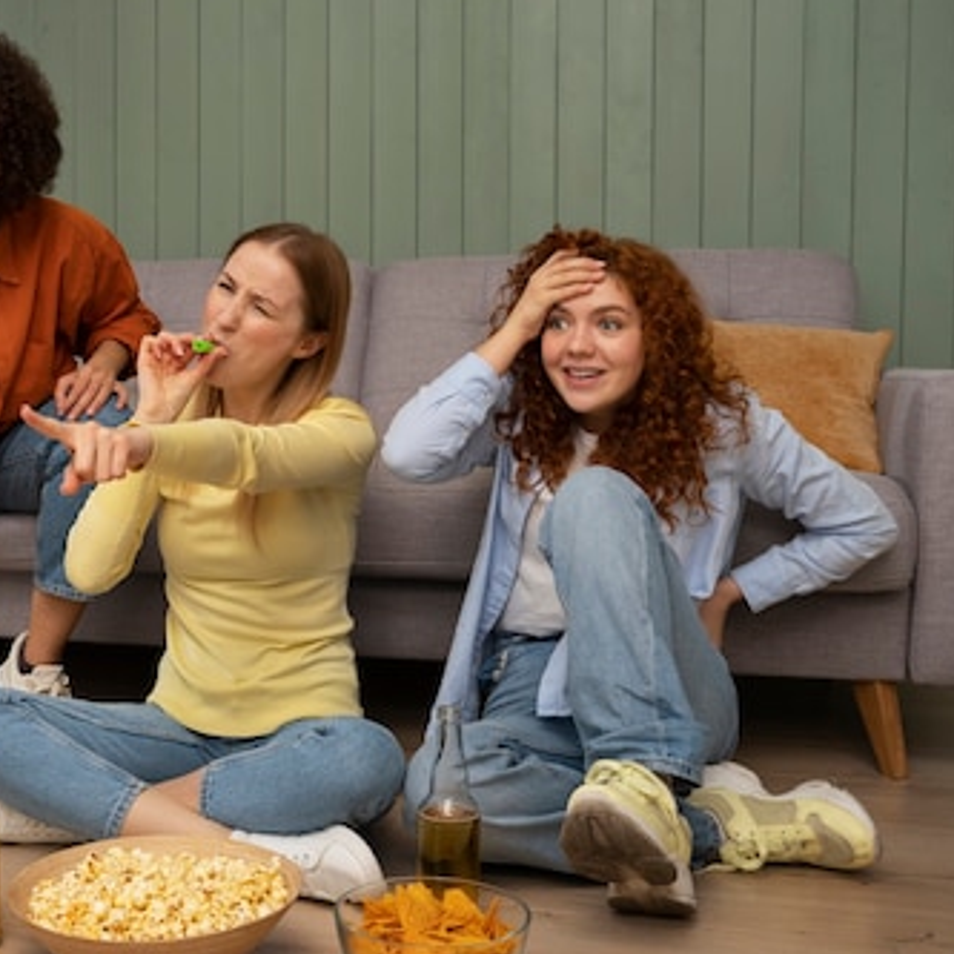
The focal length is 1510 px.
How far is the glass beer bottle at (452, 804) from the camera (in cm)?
152.0
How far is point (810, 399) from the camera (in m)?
2.492
